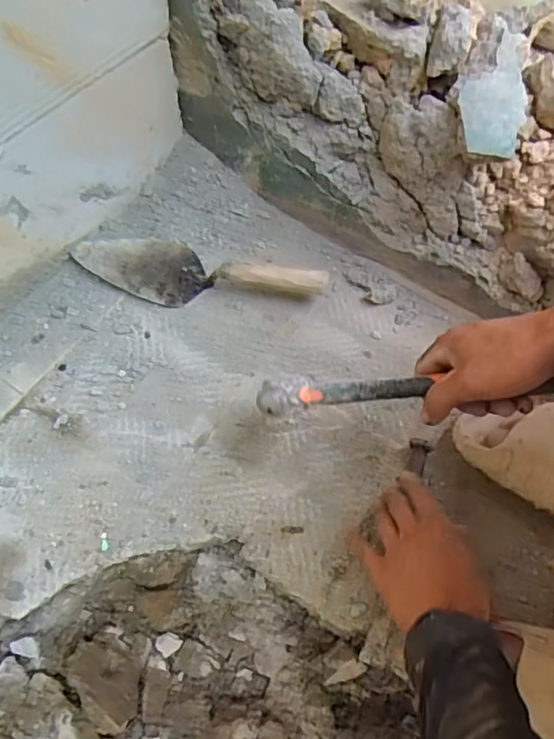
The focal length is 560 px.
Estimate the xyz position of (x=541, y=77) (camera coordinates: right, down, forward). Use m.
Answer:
(0.288, -0.318, 0.606)

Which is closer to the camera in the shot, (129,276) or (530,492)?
(530,492)

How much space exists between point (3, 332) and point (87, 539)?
10.82 inches

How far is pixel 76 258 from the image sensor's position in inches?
27.49

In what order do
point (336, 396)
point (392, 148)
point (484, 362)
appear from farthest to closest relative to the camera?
point (392, 148), point (336, 396), point (484, 362)

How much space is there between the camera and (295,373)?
26.46 inches

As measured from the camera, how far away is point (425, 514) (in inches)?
20.67

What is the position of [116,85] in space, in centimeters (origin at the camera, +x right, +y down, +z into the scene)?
(-17.5, -31.0, 60.6)

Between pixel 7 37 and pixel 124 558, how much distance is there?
1.611 ft

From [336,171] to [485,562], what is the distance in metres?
0.48

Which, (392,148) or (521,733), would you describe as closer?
(521,733)

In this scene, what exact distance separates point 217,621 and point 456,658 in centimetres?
28.2

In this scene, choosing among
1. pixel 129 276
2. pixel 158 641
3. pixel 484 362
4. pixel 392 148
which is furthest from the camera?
pixel 129 276

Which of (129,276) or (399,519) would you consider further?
(129,276)

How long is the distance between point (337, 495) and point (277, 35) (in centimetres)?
49.4

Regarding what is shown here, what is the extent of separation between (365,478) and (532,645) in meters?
0.22

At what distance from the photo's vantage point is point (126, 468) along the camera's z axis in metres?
0.61

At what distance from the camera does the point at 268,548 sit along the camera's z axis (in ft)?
1.89

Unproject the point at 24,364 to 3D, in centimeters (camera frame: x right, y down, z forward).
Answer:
(-30.0, -0.6, 66.0)

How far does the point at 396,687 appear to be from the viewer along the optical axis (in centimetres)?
55.9

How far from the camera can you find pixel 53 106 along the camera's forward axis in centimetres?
55.1

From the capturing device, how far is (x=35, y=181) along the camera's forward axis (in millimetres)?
593

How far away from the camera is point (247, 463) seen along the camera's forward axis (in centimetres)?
61.8
